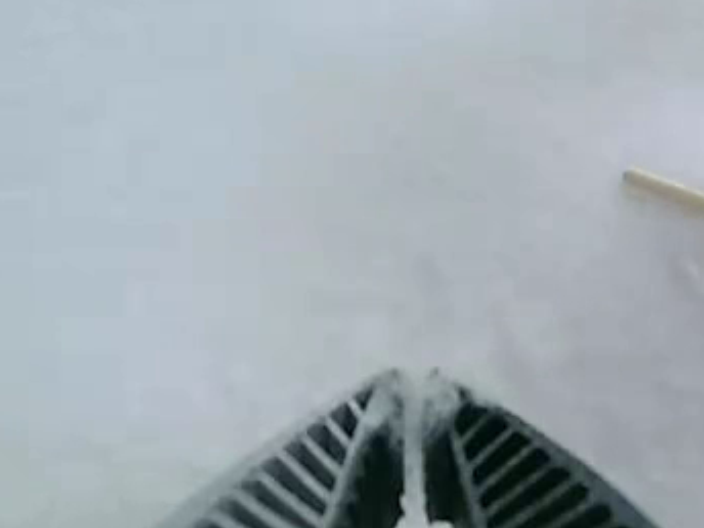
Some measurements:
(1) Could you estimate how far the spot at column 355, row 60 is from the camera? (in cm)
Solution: Approximately 28.4 centimetres.
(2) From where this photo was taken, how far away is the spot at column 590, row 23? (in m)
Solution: Approximately 0.268 metres.
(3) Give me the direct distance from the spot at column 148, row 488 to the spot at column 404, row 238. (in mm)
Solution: Approximately 86 millimetres.
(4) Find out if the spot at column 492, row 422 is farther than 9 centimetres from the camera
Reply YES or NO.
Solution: YES.
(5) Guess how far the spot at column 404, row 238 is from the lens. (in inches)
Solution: Approximately 9.6 inches.
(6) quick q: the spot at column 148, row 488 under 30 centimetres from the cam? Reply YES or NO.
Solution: YES.
